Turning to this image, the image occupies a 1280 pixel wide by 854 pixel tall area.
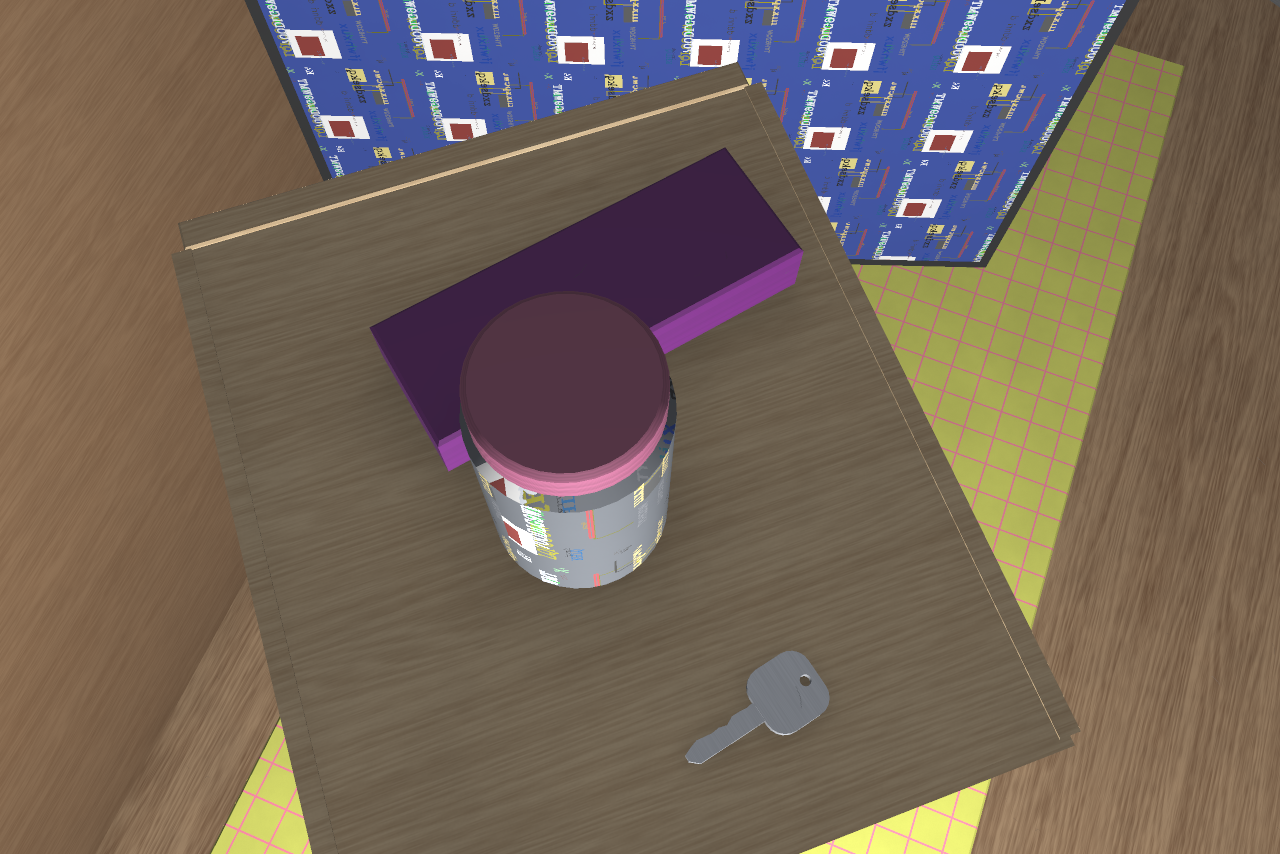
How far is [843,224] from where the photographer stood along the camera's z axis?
993 millimetres

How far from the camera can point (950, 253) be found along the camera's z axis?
3.392 ft

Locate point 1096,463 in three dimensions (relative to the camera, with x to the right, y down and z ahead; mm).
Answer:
(709, 57, 1749)

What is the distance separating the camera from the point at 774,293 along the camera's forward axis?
1.452 feet

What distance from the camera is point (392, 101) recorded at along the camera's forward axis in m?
0.85

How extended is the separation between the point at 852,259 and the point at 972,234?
10.9 cm

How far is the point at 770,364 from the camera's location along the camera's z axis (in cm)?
43.4

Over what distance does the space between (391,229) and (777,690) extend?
23.5cm

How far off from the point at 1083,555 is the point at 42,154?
1.45m

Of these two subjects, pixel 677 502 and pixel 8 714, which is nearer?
pixel 677 502

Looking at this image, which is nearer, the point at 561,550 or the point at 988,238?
the point at 561,550

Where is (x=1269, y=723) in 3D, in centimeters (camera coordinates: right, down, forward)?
(89.5, 42.2, 160.3)

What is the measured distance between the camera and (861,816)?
37.2 centimetres

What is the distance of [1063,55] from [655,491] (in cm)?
60.3

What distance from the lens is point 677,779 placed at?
37.6 cm

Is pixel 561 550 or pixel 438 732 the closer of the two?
pixel 561 550

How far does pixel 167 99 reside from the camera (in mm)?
1102
